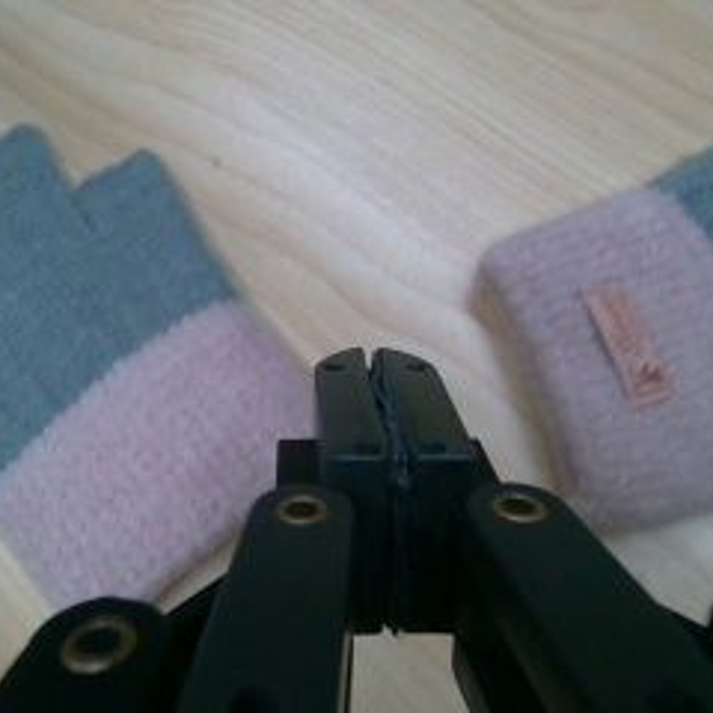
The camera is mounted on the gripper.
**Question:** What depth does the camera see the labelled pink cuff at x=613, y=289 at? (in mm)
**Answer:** 159 millimetres.

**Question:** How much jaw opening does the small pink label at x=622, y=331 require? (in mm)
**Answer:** 12 millimetres, roughly.

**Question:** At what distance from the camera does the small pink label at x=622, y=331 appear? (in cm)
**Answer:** Around 15.6 centimetres.

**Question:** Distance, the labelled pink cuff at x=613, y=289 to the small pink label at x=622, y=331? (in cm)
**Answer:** Straight line: 1.1 centimetres.

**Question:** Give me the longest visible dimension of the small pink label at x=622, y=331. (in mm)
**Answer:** It comes to about 31 millimetres.

